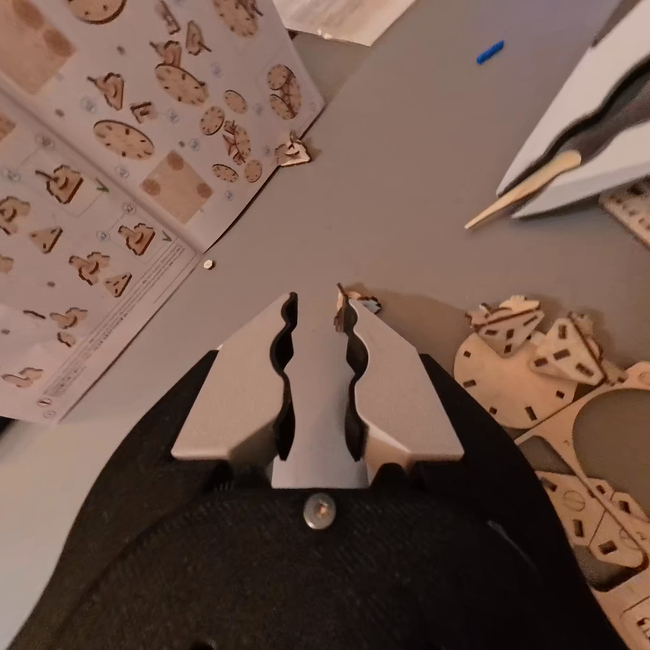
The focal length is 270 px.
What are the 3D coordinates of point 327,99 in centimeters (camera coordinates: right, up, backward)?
(0.2, 22.2, -26.8)

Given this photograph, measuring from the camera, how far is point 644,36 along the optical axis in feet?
0.369

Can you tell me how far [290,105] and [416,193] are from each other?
14.2 centimetres

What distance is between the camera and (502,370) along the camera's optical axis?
14.4 centimetres

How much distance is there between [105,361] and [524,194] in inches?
12.37

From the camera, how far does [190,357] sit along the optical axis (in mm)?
206

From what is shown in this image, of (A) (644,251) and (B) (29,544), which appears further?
(B) (29,544)

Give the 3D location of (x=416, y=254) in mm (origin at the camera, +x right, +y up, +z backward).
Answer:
(62, 48, -185)

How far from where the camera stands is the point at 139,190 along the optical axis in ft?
0.646

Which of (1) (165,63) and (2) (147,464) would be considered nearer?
(2) (147,464)

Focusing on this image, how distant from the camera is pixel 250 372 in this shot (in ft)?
0.281

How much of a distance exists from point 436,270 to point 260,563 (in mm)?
174

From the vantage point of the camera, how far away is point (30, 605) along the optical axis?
0.170 metres

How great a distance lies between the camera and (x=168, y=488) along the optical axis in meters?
0.057

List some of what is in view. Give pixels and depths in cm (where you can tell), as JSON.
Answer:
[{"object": "printed instruction sheet", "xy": [105, 141], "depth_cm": 17.6}, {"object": "blue peg", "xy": [490, 52], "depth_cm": 22.4}, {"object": "small triangular wooden assembly", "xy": [367, 304]}, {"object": "slotted wooden disc", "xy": [510, 380], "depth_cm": 14.1}, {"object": "stick", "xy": [520, 191], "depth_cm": 15.5}, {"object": "grey table", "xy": [387, 176], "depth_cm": 21.5}]

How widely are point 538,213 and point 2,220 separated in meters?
0.312

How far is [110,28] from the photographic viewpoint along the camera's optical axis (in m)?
0.159

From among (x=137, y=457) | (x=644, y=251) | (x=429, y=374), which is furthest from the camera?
(x=644, y=251)
